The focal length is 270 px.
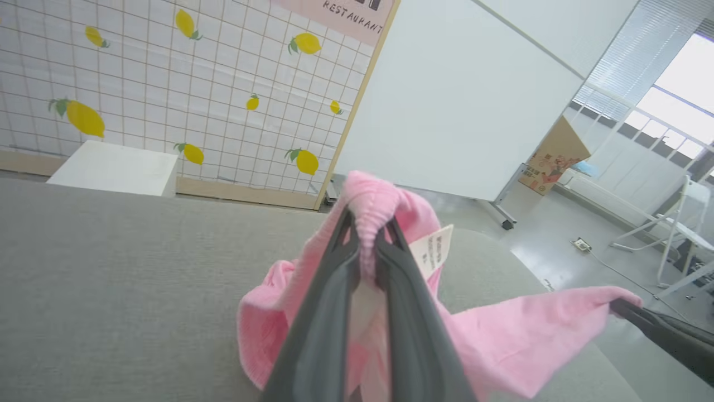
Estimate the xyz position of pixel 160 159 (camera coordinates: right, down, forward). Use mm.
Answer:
(-543, -81, 740)

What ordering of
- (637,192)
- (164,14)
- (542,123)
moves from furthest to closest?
(637,192) → (542,123) → (164,14)

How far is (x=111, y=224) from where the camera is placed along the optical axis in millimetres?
292

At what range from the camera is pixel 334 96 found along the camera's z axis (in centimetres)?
81.0

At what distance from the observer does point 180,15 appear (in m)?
0.59

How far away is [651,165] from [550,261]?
2013mm

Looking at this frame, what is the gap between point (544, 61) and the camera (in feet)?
3.63

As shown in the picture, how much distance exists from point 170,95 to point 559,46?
1.42 meters

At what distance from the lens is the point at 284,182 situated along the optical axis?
934mm

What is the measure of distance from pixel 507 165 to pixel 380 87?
0.90m

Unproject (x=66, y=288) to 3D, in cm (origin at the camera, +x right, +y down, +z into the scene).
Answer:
(-25.2, 8.7, 22.1)

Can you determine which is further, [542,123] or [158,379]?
[542,123]

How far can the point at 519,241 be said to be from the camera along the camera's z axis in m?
1.57

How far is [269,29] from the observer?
2.174ft

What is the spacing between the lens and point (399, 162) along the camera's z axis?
1215mm

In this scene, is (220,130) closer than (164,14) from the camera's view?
No

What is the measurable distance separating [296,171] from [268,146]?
0.13 m

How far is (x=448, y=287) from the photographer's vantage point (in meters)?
0.42

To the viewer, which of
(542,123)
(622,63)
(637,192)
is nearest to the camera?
(542,123)

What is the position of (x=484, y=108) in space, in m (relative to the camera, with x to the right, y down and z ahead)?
(0.558, -0.351, 1.169)

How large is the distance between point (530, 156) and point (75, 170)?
1811mm

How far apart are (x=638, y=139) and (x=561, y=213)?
44.22 inches

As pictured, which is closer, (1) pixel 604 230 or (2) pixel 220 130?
(2) pixel 220 130
